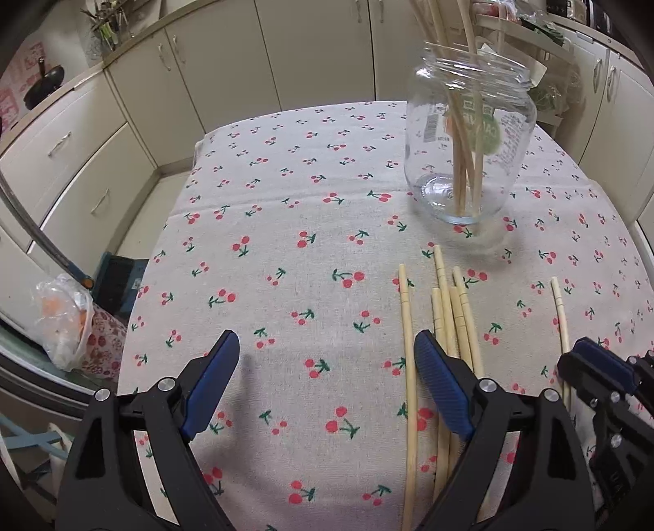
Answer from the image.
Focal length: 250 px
range to the surface at <379, 399> (centimetres) = 11
the surface at <502, 275> depth (from camera) (centimetres) = 14
the surface at <408, 354> distance from lens (centimetres) = 12
the surface at <131, 141> depth value (centimetres) = 83
distance camera to the surface at <494, 168> (centimetres) = 12
distance from camera to the surface at <537, 286> (centimetres) = 13
the surface at <379, 99> depth value (centimetres) = 80
the surface at <494, 168> ↔ the surface at <131, 141> distance (centimetres) = 137
